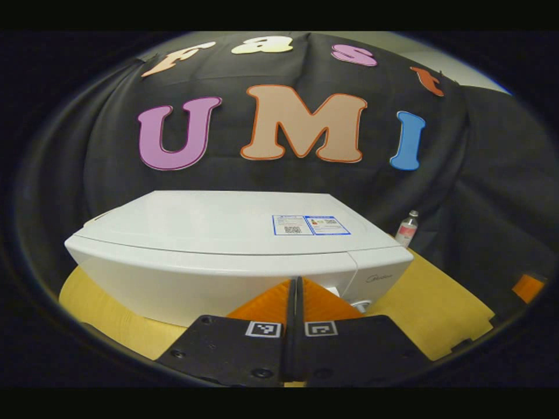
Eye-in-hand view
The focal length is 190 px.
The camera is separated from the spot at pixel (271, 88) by 0.397 m.
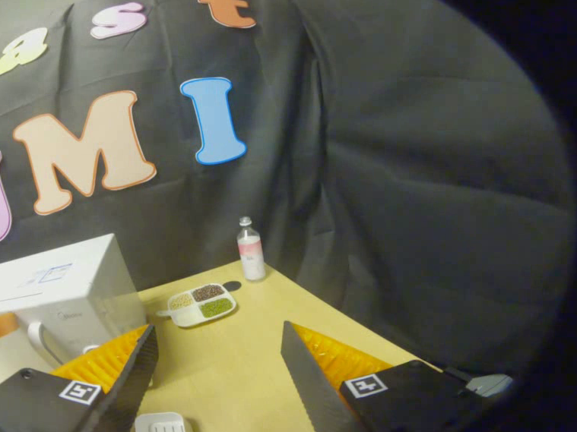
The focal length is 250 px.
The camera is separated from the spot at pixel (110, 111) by 0.452 m.
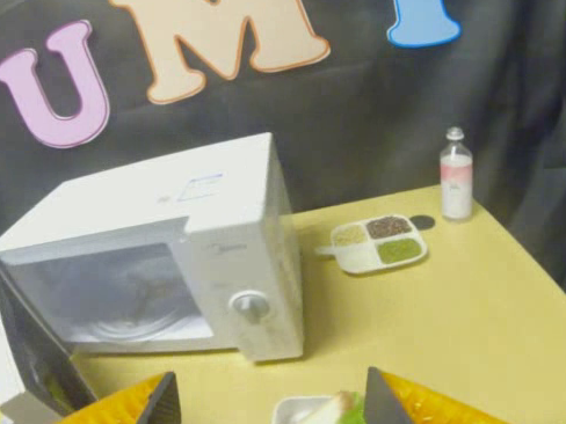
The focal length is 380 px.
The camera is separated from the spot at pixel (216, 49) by 0.631 m.
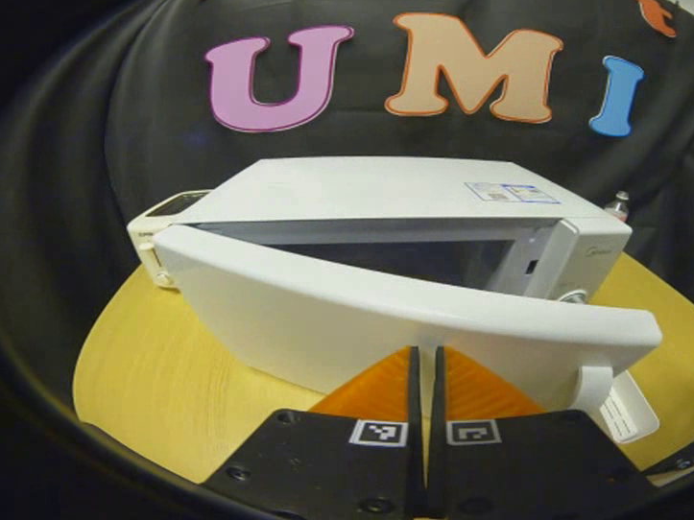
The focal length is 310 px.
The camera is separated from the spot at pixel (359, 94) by 0.484 m.
